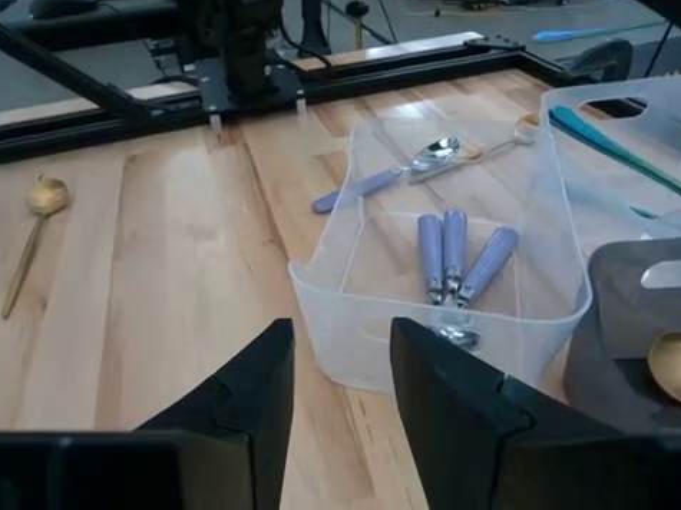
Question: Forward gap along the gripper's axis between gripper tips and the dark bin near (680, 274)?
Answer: 12.2 cm ahead.

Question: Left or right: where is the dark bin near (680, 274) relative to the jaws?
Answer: Right, that's it.

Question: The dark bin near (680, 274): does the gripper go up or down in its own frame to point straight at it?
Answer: The gripper should go down.

